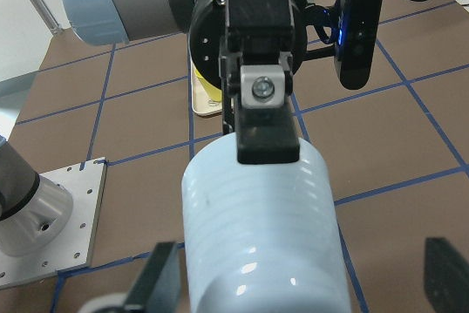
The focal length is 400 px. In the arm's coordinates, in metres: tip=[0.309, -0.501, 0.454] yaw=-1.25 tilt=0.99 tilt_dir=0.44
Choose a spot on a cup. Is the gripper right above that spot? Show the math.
Cup: pixel (260, 244)
Spot straight below the gripper: (299, 250)
Error right in the image ~ -0.015 m
Error up in the image ~ 0.001 m
Image right, in the arm's axes = (cos(yaw), sin(yaw)) = (cos(-1.25), sin(-1.25)) = (0.315, -0.949)
Image up, in the arm's axes = (-sin(yaw), cos(yaw)) = (0.949, 0.315)
Move = error right * image right + error up * image up = -0.015 * (0.315, -0.949) + 0.001 * (0.949, 0.315) = (-0.004, 0.015) m
New position = tip + move = (0.309, -0.501) + (-0.004, 0.015) = (0.305, -0.486) m
Length of the move = sqrt((-0.004)**2 + 0.015**2) = 0.016 m
Lined up (within 0.02 m)? 0.016 < 0.02, so yes
